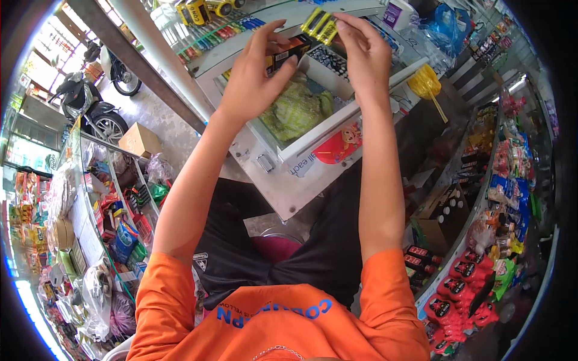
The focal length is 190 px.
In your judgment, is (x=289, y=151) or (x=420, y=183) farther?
(x=420, y=183)

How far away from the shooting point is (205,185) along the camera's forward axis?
242 mm

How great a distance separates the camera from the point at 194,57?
23.0 cm

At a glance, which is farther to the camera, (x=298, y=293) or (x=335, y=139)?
(x=335, y=139)

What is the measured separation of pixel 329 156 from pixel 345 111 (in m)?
0.157

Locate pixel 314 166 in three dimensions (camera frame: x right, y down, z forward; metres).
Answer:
(0.070, -0.032, 0.401)

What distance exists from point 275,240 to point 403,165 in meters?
1.182

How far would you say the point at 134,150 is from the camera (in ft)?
3.580

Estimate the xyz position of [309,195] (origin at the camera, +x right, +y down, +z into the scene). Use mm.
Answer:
(56, 31, 390)

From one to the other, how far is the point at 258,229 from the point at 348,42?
125.1 centimetres

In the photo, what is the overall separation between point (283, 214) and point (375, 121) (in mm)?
253

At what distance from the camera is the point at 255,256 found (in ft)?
1.599

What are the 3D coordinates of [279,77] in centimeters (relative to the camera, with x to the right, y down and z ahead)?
(-0.4, -13.6, 21.7)

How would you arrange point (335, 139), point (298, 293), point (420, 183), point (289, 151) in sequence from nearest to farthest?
point (289, 151) < point (298, 293) < point (335, 139) < point (420, 183)

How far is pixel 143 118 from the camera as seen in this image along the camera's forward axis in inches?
56.51

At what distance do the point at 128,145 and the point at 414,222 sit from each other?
203.4 centimetres

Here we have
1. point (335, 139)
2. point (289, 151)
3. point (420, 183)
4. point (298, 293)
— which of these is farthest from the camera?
point (420, 183)

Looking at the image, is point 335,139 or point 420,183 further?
point 420,183

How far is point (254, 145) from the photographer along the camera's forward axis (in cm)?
41.2

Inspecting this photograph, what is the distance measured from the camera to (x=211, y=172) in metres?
0.247

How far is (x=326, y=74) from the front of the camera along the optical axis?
30.8 centimetres

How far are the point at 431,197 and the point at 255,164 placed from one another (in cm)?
89.8

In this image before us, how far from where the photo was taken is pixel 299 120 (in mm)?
269
